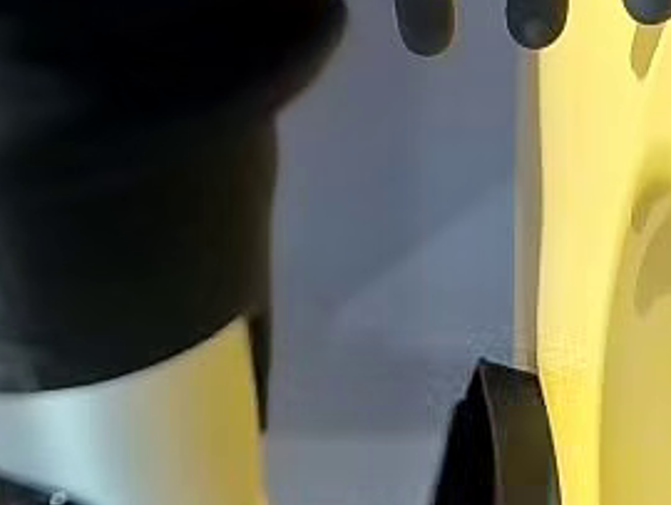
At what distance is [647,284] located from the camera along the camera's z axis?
16.3cm

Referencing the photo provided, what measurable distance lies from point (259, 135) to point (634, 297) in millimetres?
132

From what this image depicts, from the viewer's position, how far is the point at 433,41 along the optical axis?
15.4 cm

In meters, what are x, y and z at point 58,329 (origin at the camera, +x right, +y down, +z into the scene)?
(-0.024, 0.006, 0.075)

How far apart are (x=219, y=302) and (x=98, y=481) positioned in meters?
0.024

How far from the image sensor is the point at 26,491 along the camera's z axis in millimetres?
93

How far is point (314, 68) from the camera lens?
0.074 m

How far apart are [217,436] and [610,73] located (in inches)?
5.17

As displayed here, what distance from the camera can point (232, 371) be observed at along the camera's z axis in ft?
0.292

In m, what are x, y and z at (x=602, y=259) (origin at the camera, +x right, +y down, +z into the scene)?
(0.083, 0.003, 0.228)

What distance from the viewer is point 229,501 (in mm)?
99

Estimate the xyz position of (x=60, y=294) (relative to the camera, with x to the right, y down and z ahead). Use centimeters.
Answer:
(-2.3, 0.3, 7.2)

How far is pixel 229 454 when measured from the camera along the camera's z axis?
95mm

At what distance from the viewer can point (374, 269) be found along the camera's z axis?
0.835 m

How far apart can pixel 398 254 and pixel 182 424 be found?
74.5 centimetres

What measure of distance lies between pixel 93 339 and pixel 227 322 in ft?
0.044

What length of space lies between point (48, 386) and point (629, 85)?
0.427 feet

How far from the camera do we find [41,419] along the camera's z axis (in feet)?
0.276
